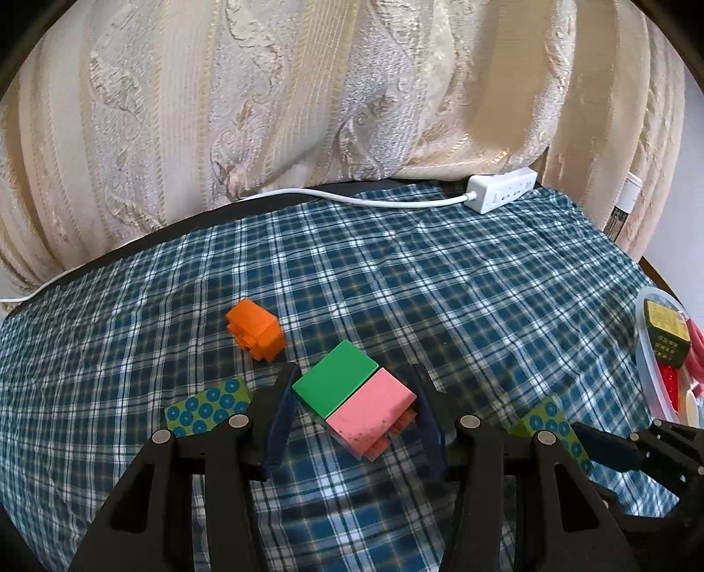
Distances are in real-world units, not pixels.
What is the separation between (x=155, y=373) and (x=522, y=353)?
0.913 feet

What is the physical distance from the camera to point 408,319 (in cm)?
19.8

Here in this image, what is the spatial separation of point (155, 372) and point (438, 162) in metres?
0.393

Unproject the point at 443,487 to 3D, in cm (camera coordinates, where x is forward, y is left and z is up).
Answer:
(11.5, -4.9, -10.3)

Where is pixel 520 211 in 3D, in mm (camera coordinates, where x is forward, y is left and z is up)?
(320, -240, 124)

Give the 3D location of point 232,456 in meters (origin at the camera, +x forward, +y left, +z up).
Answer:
(0.060, 0.033, -0.044)

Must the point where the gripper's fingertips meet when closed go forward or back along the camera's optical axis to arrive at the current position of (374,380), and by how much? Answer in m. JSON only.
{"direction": "back", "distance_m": 0.030}

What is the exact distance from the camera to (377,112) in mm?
234

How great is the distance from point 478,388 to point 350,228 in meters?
0.201

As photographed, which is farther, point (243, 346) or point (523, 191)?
point (523, 191)

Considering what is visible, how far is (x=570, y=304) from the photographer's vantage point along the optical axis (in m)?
0.202

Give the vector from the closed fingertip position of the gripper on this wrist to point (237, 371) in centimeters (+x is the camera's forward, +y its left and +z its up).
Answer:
(3.7, 7.8, -1.5)

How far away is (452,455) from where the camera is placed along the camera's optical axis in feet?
0.217

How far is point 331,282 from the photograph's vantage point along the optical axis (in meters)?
0.225

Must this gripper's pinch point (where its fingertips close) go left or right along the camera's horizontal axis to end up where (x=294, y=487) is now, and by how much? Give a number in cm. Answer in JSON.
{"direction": "left", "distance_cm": 3.1}

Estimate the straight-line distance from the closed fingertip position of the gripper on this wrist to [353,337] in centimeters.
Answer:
5.7

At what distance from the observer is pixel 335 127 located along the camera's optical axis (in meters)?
0.254

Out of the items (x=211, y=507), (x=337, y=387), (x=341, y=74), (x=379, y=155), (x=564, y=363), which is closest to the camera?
(x=211, y=507)

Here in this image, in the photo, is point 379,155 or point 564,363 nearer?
point 564,363

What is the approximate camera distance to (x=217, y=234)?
0.929 feet

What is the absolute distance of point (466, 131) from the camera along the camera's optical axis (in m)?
0.313

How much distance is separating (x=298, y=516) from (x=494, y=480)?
0.357ft

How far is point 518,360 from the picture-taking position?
0.167 m

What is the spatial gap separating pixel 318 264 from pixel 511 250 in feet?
0.676

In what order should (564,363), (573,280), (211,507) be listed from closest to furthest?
(211,507), (564,363), (573,280)

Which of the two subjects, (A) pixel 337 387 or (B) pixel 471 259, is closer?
(A) pixel 337 387

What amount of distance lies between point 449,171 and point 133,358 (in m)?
0.408
